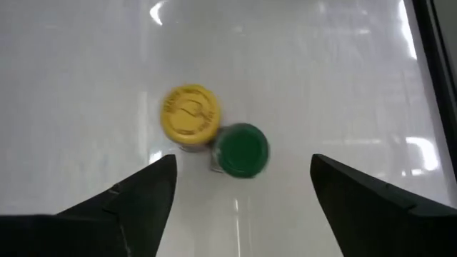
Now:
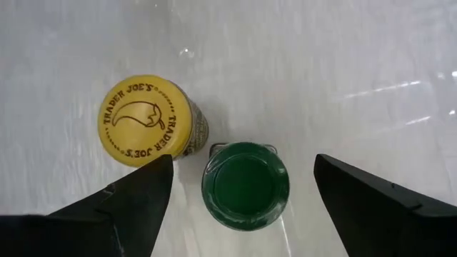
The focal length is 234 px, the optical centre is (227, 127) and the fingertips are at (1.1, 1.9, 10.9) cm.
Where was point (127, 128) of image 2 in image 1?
[180, 116]
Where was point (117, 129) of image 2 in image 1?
[174, 116]
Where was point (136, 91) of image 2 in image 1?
[189, 93]
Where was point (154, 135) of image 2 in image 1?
[198, 122]
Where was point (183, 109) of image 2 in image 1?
[217, 109]
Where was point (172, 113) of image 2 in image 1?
[210, 109]
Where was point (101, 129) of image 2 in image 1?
[163, 116]
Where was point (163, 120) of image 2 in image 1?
[204, 113]
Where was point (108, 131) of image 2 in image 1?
[168, 117]
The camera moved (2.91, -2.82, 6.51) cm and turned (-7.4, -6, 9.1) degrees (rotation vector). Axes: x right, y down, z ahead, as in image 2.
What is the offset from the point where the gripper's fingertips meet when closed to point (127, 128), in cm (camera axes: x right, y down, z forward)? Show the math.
In image 1: (180, 116)
Lens distortion: small
Corrected for the turn = (180, 116) rotated by (7.4, 6, -9.1) degrees = (201, 92)
Parallax in x = 201 - 127 = 74 px
Pixels from centre = 201 - 227 = -26 px
Depth = (focal length × move right - pixels from centre × move ahead) / parallax = (234 × 2.91 - (-26) × 6.51) / 74 = (680.94 - (-169.26)) / 74 = 850.2 / 74 = 11.5 cm
Right of the camera = (x - centre x) × depth / focal length = (127 - 227) × 11.5 / 234 = -4.9 cm
Down from the camera = (y - centre y) × depth / focal length = (128 - 127) × 11.5 / 234 = 0.0 cm
From the fingertips = (right, down, depth) - fingertips = (-4.9, 0.0, 11.5) - (1.1, 1.9, 10.9) = (-6.0, -1.9, 0.6) cm
Between the fingers? no
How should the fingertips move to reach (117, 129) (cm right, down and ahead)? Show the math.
In image 1: (174, 116)
Lens distortion: small
Corrected for the turn = (174, 116) rotated by (7.4, 6, -9.1) degrees = (195, 93)
Parallax in x = 195 - 117 = 78 px
Pixels from centre = 195 - 227 = -32 px
Depth = (focal length × move right - pixels from centre × move ahead) / parallax = (234 × 2.91 - (-32) × 6.51) / 78 = (680.94 - (-208.32)) / 78 = 889.26 / 78 = 11.4 cm
Right of the camera = (x - centre x) × depth / focal length = (117 - 227) × 11.4 / 234 = -5.4 cm
Down from the camera = (y - centre y) × depth / focal length = (129 - 127) × 11.4 / 234 = 0.1 cm
From the fingertips = (right, down, depth) - fingertips = (-5.4, 0.1, 11.4) - (1.1, 1.9, 10.9) = (-6.5, -1.8, 0.5) cm
Between the fingers? no
